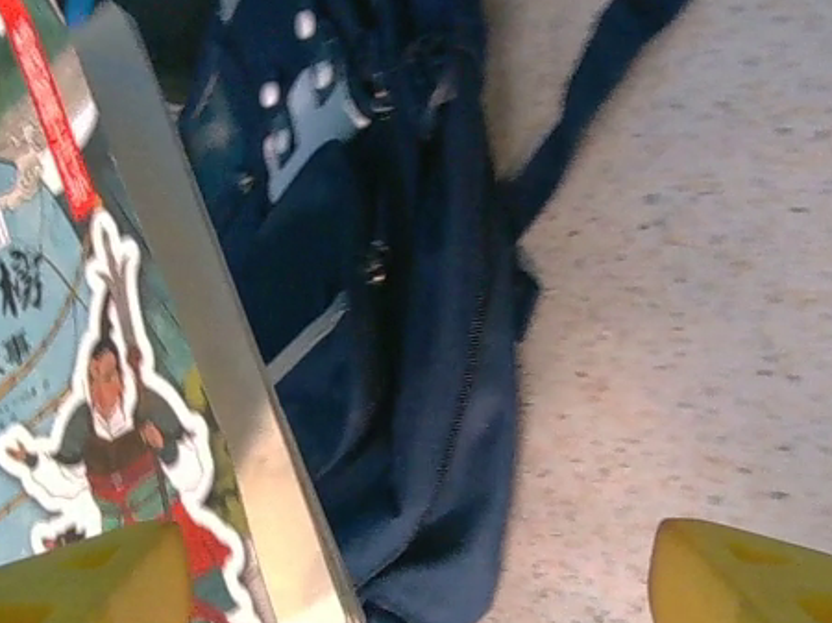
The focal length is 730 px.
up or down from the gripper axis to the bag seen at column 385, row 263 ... down
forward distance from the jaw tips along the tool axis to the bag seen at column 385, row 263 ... 7.7 inches
